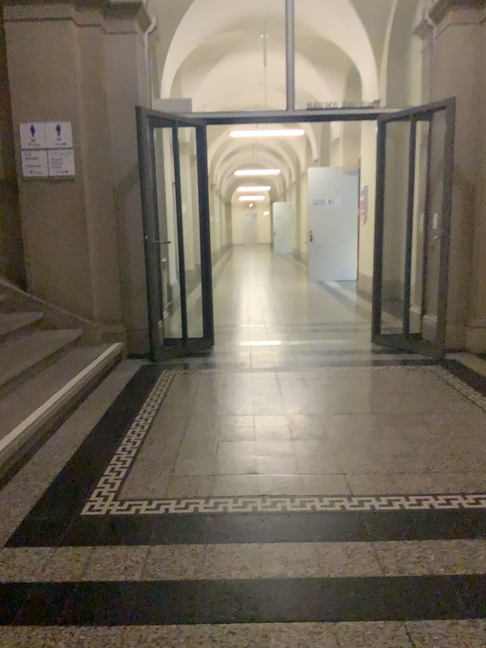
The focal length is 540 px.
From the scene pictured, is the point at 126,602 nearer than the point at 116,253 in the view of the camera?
Yes

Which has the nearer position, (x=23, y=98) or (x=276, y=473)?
(x=276, y=473)

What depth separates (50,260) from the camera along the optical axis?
15.0ft

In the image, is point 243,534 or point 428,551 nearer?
point 428,551

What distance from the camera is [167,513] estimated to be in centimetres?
214

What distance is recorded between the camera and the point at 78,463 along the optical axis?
263 centimetres

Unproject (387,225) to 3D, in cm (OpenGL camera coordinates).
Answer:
(135, 85, -500)

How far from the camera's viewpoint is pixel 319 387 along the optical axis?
3793 mm

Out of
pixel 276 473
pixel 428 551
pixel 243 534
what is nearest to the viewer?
pixel 428 551

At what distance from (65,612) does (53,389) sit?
191cm

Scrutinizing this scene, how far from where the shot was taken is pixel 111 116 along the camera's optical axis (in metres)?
4.59

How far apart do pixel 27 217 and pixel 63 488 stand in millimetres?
2892

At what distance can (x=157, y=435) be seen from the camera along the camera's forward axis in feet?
9.78

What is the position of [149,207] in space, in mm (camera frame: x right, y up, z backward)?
(-766, 904, -4434)

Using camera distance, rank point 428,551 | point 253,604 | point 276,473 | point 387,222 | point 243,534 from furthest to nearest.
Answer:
1. point 387,222
2. point 276,473
3. point 243,534
4. point 428,551
5. point 253,604

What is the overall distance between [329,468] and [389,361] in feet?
6.94

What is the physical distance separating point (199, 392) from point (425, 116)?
3036 mm

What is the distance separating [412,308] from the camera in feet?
16.0

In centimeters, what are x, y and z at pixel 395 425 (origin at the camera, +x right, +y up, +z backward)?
(87, -62, -304)

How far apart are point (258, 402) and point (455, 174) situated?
2.84m

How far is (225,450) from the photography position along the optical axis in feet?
9.05

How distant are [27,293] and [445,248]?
11.9ft

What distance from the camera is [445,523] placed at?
2021 millimetres
